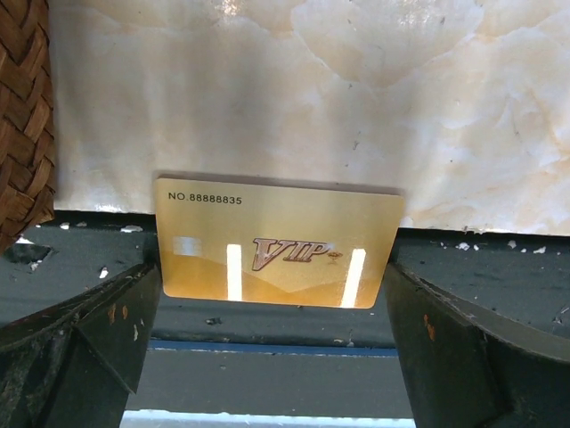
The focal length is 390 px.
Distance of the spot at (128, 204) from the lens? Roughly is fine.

134 mm

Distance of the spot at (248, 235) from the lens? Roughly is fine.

139 mm

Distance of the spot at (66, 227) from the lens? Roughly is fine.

138 mm

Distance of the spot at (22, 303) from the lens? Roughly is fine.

159 mm

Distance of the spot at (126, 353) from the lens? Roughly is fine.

115 mm

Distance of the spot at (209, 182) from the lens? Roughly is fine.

129 mm

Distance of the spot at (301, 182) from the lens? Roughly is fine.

130 mm

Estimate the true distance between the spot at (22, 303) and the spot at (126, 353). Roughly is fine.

77 mm

